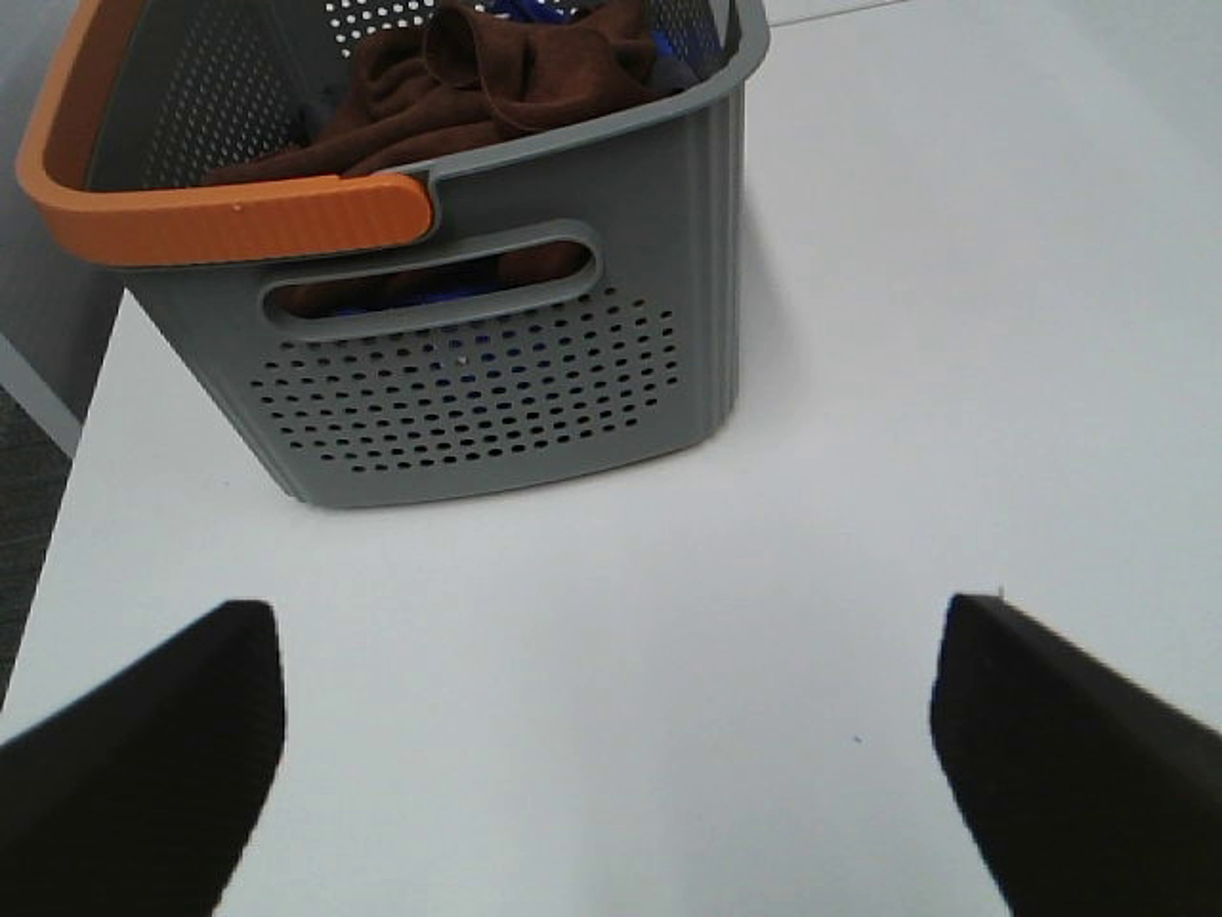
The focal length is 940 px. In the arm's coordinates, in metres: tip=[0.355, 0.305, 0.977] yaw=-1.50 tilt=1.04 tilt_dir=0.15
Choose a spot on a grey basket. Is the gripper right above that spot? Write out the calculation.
Grey basket: at (478, 402)
Where the gripper would land: below the picture
Error right in the picture ≈ -0.073 m
Error up in the picture ≈ 0.196 m
Picture right, in the arm's axes = (cos(yaw), sin(yaw)) = (cos(-1.50), sin(-1.50)) = (0.071, -0.997)
Picture up, in the arm's axes = (-sin(yaw), cos(yaw)) = (0.997, 0.071)
Move = error right × picture right + error up × picture up = -0.073 × (0.071, -0.997) + 0.196 × (0.997, 0.071) = (0.190, 0.087) m
Target = tip + move = (0.355, 0.305) + (0.190, 0.087) = (0.545, 0.392) m
Distance to move = √(0.190² + 0.087²) = 0.209 m
Lined up (within 0.02 m)? 0.209 ≥ 0.02, so no
